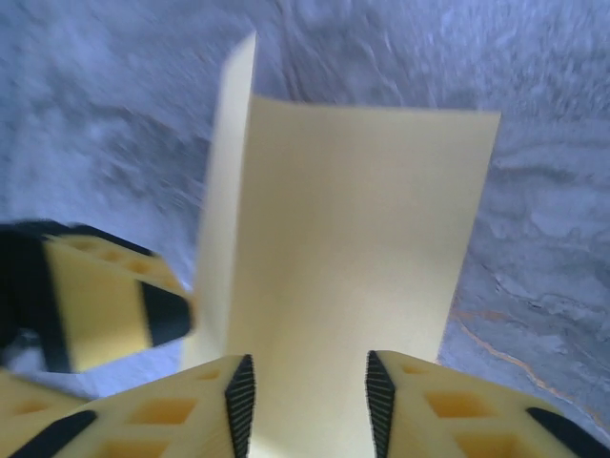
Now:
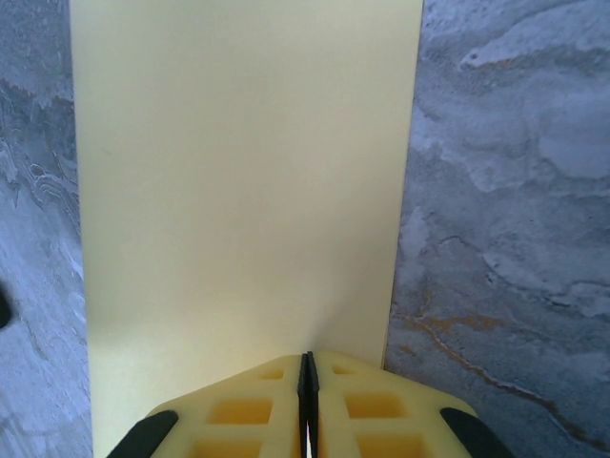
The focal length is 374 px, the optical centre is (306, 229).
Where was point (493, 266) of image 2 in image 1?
[500, 282]
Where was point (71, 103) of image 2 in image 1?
[208, 142]
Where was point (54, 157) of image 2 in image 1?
[184, 178]
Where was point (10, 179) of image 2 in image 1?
[136, 188]
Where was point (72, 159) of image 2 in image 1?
[201, 181]
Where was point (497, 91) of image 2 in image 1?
[510, 183]
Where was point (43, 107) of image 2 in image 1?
[181, 140]
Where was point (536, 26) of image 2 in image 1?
[533, 153]
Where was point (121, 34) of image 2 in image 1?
[262, 104]
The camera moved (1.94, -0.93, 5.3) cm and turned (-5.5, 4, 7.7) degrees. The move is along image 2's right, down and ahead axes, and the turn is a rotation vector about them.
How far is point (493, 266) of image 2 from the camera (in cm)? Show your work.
In image 1: (500, 282)
Lens distortion: small
With the camera's turn undone = (500, 282) rotated by (5.5, -4, -7.7) degrees = (470, 221)
Disparity in y = 221 − 266 = -45 px
Pixels from centre = 221 − 229 = -8 px
Depth = (focal length × move down − pixels from centre × move ahead) / disparity = (374 × (-0.93) − (-8) × 5.3) / (-45) = (-347.82 − (-42.4)) / (-45) = -305.42 / (-45) = 6.8 cm
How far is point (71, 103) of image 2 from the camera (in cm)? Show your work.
In image 1: (208, 142)
Lens distortion: small
With the camera's turn undone = (208, 142) rotated by (5.5, -4, -7.7) degrees = (163, 117)
Disparity in x = 163 − 71 = 92 px
Pixels from centre = 163 − 306 = -143 px
Depth = (focal length × move right − pixels from centre × move ahead) / disparity = (374 × 1.94 − (-143) × 5.3) / 92 = (725.56 − (-757.9)) / 92 = 1483.46 / 92 = 16.1 cm
